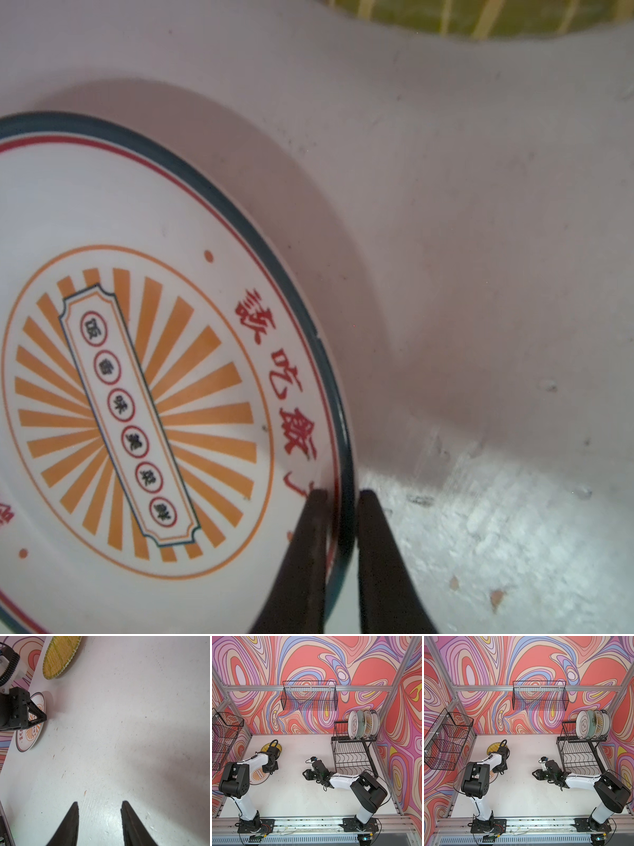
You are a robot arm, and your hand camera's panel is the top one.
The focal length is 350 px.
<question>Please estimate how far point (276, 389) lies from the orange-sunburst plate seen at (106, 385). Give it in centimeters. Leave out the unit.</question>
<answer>6.2</answer>
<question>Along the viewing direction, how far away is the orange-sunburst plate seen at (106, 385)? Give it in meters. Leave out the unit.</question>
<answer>0.125</answer>
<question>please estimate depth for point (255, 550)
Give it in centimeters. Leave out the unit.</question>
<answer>11.9</answer>
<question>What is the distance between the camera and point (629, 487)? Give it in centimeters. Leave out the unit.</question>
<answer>8.6</answer>
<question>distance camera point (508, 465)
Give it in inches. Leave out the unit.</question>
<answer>3.7</answer>
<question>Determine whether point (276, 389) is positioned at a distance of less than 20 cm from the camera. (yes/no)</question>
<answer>yes</answer>
